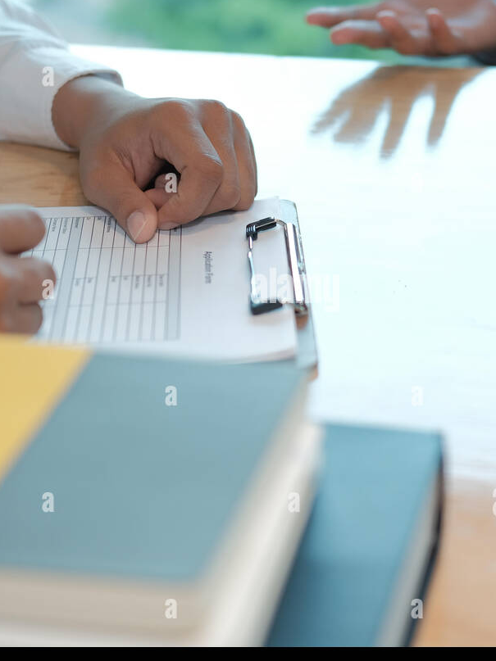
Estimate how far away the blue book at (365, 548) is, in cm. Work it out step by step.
Edge pixels: (396, 429), (339, 647)
True span ~ 9.6 cm
Apparent span = sqrt((396 - 339)**2 + (647 - 429)**2) = 225 px
Focal length ~ 920 px
Distance = focal length * true span / apparent span = 920 * 9.6 / 225 = 39.3 cm
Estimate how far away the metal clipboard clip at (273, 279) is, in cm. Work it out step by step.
Edge pixels: (271, 216), (276, 310)
True span ~ 6.2 cm
Apparent span = sqrt((276 - 271)**2 + (310 - 216)**2) = 94 px
Distance = focal length * true span / apparent span = 920 * 6.2 / 94 = 60.7 cm
